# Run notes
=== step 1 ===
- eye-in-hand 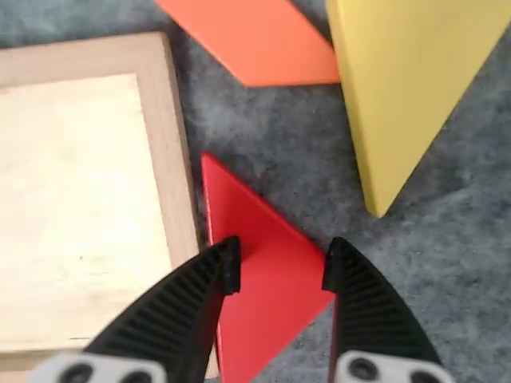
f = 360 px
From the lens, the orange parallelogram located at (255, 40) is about 11 cm away.
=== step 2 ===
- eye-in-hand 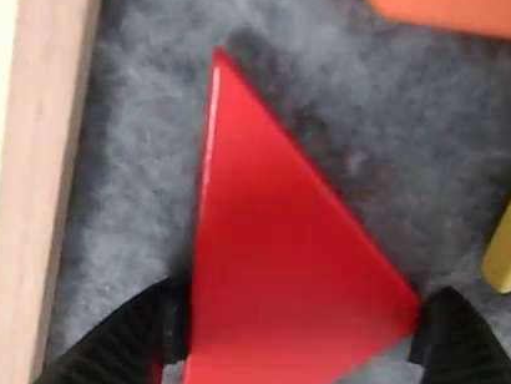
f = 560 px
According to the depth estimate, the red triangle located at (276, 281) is 11 cm from the camera.
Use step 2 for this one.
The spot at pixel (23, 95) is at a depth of 10 cm.
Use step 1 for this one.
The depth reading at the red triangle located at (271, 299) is 13 cm.
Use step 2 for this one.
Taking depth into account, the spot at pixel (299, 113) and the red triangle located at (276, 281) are 3 cm apart.
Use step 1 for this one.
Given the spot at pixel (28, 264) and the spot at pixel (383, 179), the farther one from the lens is the spot at pixel (28, 264).
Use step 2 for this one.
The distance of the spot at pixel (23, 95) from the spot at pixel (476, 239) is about 9 cm.
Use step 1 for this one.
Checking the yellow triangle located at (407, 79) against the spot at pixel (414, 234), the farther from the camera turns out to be the spot at pixel (414, 234).
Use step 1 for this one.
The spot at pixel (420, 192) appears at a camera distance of 13 cm.
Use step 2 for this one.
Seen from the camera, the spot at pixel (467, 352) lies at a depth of 10 cm.
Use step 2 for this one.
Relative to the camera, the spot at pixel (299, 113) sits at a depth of 11 cm.
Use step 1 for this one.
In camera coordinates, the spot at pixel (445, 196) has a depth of 13 cm.
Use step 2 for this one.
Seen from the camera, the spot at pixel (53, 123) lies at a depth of 10 cm.
